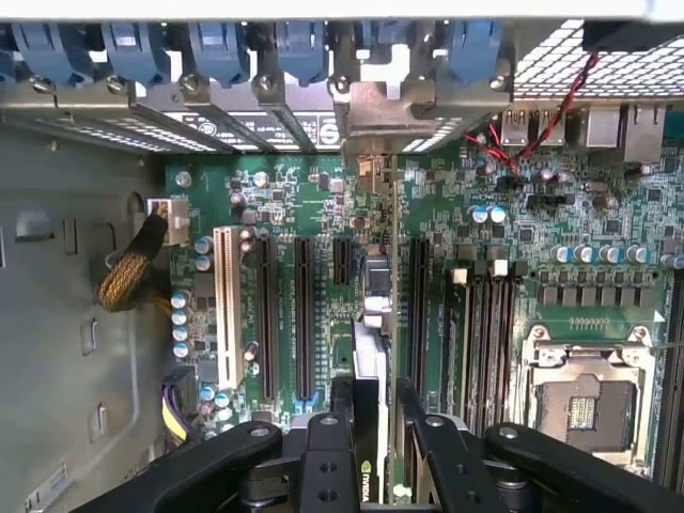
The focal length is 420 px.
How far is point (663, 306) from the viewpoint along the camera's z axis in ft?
0.75

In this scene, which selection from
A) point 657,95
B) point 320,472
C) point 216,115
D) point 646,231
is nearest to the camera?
point 320,472

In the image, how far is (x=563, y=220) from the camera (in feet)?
0.73

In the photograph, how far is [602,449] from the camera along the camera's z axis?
0.778ft

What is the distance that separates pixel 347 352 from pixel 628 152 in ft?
0.55

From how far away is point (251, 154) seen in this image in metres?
0.22

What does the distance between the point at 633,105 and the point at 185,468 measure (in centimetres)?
22.0

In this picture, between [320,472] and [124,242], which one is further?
[124,242]

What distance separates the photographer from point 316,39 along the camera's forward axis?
9.6cm

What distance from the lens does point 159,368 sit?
0.755ft

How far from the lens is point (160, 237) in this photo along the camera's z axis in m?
0.18

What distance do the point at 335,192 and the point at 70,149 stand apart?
0.386 ft

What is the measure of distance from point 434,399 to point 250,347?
0.11 meters

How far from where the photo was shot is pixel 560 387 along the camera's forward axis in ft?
0.76

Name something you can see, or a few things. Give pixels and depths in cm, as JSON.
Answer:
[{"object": "motherboard", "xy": [310, 215], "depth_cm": 22.4}]

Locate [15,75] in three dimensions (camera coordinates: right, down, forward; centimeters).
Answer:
(-8.6, -4.9, 11.0)

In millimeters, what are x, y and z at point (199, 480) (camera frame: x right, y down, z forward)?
(-29, 45, 86)

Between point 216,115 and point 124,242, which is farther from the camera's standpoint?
point 124,242
